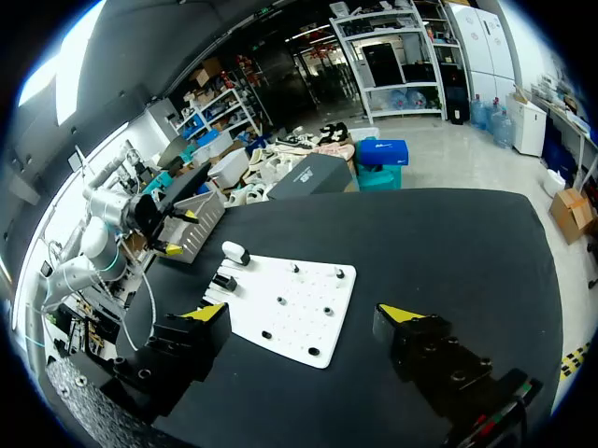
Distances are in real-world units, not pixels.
* **point-to-point distance the spot at pixel (192, 274)–the spot at pixel (422, 131):** 2705mm.
* **the spot at pixel (192, 274) depth estimate:** 460mm.
* **the spot at pixel (422, 131) vs the spot at pixel (324, 178) closest:** The spot at pixel (324, 178).
* **the spot at pixel (246, 119) to the spot at pixel (324, 178) dist:** 3204mm.
* **the spot at pixel (246, 119) depth (from camera):** 3065mm.
* **Euclidean distance the spot at pixel (368, 170) to the spot at pixel (310, 202):** 967mm.
